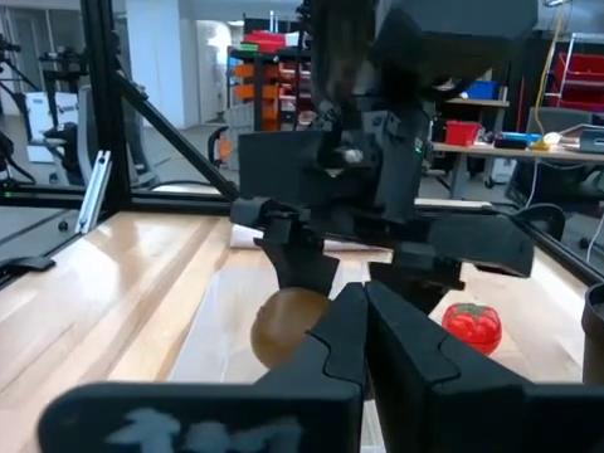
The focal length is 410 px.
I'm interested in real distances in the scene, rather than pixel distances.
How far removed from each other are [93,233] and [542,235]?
2.302 feet

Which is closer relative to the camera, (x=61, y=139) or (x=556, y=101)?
(x=61, y=139)

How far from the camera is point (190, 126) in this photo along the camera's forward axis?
4.766 meters

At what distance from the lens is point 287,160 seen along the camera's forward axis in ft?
0.626

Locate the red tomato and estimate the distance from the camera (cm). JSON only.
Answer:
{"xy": [472, 324], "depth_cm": 35.7}

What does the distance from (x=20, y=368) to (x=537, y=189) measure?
258.9 centimetres

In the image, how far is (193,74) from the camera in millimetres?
4705

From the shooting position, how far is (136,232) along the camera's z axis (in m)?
0.635

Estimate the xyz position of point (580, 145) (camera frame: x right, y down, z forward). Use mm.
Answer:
(1458, -425, 2051)

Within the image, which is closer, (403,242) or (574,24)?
(403,242)

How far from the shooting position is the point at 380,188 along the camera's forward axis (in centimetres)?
20.6

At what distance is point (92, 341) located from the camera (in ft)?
1.267

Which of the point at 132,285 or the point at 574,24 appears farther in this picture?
the point at 574,24

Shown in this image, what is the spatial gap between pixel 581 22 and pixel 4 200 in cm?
433.0

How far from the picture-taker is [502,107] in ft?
11.344

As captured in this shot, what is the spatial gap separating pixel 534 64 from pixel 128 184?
12.462ft

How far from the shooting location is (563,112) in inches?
94.20

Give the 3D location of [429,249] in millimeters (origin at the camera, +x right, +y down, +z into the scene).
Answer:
(58, 11, 183)
